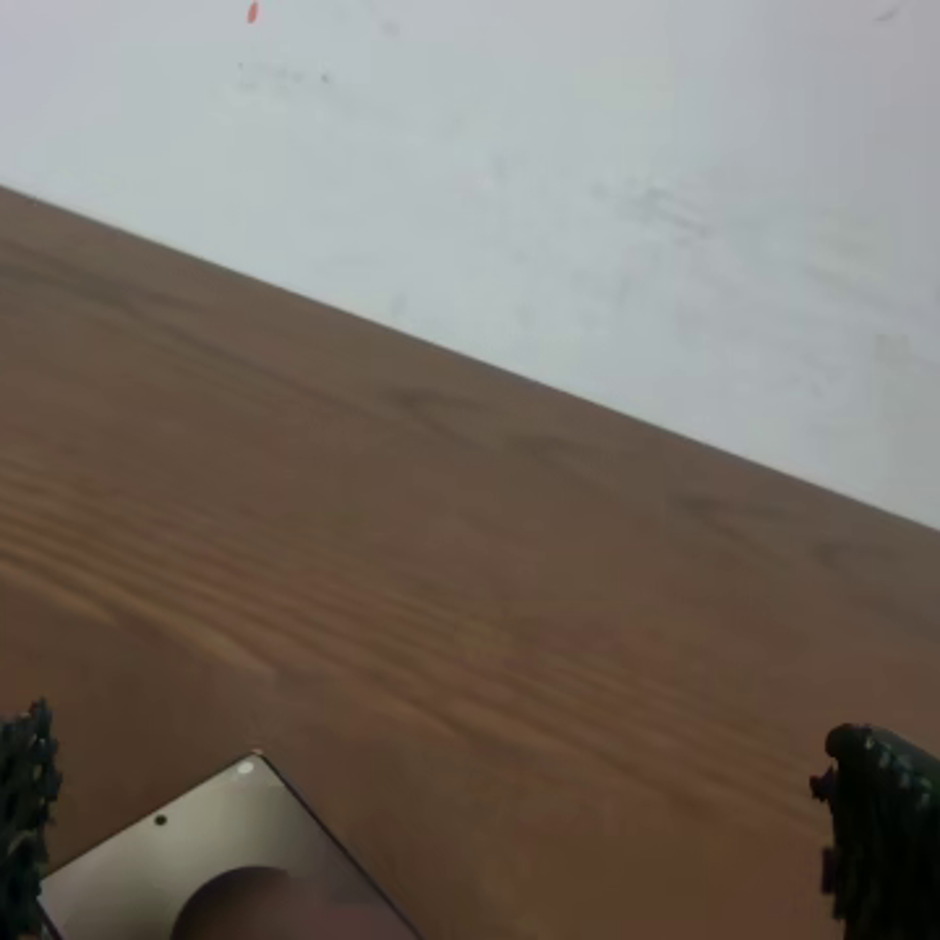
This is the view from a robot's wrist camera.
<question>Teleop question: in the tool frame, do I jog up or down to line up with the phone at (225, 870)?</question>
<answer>Down.</answer>
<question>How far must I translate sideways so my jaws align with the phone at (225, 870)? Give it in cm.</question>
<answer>Left: 6.6 centimeters.</answer>
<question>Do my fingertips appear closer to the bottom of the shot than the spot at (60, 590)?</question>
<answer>Yes.</answer>
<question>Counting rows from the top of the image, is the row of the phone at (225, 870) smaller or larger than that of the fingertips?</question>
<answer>Larger.</answer>
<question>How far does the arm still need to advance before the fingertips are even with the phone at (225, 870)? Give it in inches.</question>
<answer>3.7 inches.</answer>
